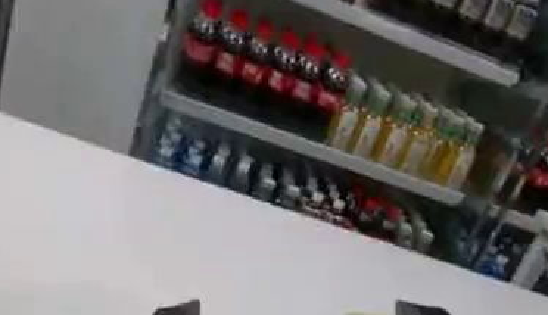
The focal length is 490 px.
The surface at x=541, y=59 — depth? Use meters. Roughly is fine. approximately 1.3 m
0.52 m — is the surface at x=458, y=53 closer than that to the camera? no
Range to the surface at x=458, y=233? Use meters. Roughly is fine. approximately 1.4 m
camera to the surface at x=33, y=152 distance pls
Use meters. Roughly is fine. approximately 0.5 m
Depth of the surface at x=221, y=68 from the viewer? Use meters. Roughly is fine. approximately 1.3 m
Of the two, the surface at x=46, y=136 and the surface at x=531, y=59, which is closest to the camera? the surface at x=46, y=136
